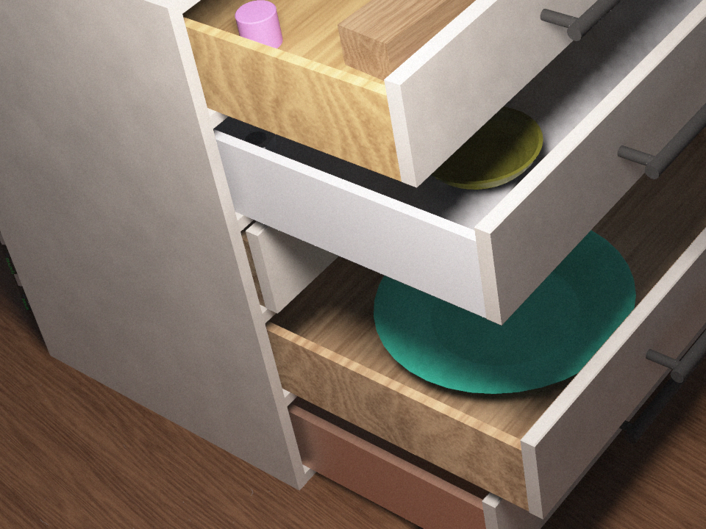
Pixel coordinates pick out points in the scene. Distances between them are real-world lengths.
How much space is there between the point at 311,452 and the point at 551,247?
0.36 meters

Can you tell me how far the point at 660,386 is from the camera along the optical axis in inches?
52.44

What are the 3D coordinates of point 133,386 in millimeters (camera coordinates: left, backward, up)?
(197, -1397, -109)

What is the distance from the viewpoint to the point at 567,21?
3.284ft

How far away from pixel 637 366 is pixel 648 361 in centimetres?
1.6

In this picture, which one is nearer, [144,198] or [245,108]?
[245,108]

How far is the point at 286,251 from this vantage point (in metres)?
1.16

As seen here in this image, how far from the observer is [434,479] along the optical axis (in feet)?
3.92

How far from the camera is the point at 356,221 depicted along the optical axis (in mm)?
1036

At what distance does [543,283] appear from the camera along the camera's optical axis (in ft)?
4.22

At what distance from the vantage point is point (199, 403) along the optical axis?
1.33 metres

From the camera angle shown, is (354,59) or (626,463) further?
(626,463)

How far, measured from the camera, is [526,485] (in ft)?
3.60

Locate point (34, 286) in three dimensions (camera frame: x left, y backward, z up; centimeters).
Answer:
(28.7, -140.3, -2.0)

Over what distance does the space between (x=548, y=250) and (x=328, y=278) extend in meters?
0.36

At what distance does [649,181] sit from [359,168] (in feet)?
1.13

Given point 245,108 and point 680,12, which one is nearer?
point 245,108

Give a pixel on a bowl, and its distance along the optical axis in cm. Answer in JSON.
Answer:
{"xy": [493, 152], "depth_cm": 112.3}
